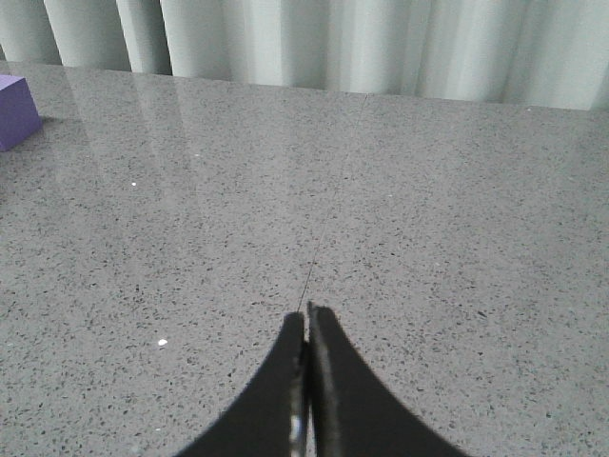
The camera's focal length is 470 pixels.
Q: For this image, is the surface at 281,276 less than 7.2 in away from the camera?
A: Nope
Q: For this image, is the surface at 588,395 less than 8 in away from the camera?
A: Nope
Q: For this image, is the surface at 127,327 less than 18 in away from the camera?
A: Yep
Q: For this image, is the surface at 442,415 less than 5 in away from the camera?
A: Nope
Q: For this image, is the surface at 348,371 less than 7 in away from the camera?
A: Yep
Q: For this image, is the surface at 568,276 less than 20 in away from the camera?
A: Yep
